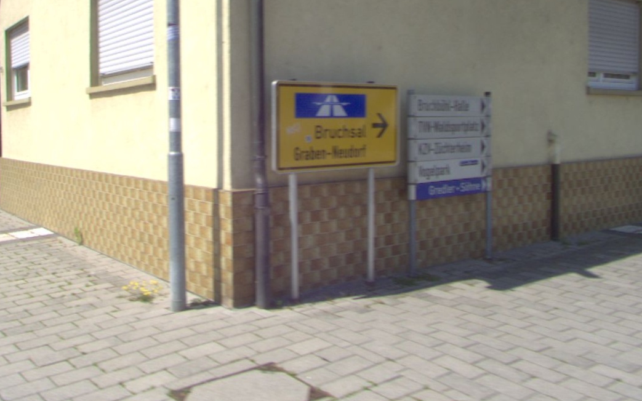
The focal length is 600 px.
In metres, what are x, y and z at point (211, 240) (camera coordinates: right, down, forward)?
(-0.91, 0.32, 4.94)

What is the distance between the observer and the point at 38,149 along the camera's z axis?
345 inches

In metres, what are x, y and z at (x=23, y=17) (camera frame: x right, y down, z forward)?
(-4.83, -2.85, 9.05)

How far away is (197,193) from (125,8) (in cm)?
257

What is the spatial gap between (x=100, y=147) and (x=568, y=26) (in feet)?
19.4

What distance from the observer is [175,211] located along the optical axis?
4607 millimetres

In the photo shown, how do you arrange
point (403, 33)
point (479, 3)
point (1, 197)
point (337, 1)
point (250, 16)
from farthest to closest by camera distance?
point (1, 197), point (479, 3), point (403, 33), point (337, 1), point (250, 16)

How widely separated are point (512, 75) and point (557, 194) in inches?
61.4

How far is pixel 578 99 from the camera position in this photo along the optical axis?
820cm

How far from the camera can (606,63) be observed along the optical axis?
29.1 feet

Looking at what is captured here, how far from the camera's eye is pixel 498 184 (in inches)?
277

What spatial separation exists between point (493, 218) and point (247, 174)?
3.09m

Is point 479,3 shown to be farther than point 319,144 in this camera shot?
Yes

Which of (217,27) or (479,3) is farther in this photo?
(479,3)

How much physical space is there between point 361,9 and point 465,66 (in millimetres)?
1631

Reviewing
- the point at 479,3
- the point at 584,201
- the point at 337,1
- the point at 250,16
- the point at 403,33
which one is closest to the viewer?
the point at 250,16

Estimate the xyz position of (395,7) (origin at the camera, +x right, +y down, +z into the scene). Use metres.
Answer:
(0.69, -1.75, 5.75)

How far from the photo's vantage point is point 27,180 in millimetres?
9167

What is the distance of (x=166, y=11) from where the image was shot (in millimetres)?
5390

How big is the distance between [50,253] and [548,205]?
19.6ft

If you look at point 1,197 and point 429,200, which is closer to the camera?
point 429,200

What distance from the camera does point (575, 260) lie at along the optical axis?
704 cm

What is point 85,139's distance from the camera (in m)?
7.16
